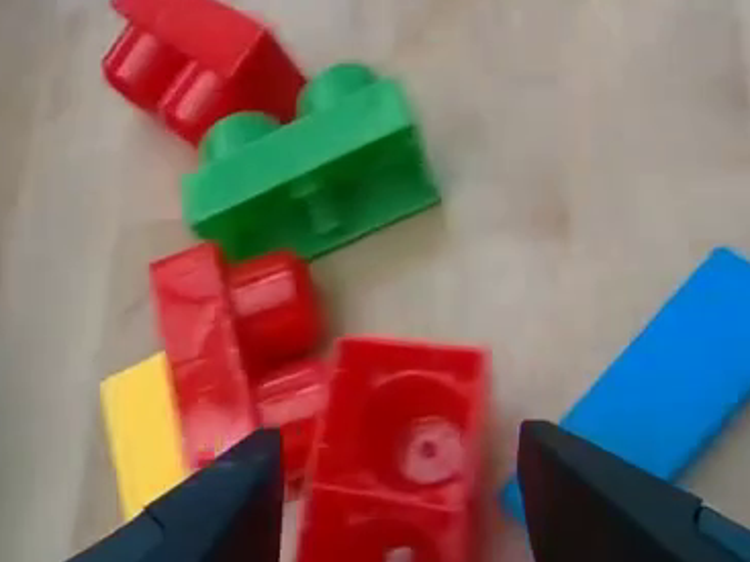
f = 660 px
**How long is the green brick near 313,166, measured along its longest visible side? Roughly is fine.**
6 cm

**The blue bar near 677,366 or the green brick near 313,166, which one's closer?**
the blue bar

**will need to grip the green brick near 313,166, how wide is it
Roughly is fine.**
4 cm

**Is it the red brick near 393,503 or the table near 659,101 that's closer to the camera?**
the red brick

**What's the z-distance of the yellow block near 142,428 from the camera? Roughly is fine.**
17 cm

